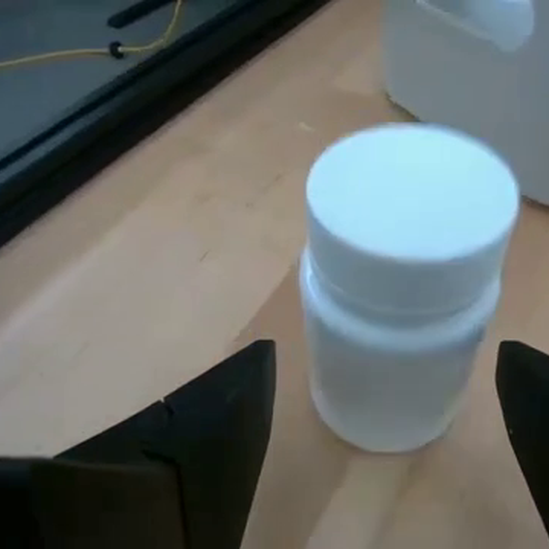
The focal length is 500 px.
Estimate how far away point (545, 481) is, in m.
0.084
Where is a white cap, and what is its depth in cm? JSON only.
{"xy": [410, 183], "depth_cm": 8.1}
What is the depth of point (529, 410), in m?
0.089
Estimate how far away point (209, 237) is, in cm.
17.3
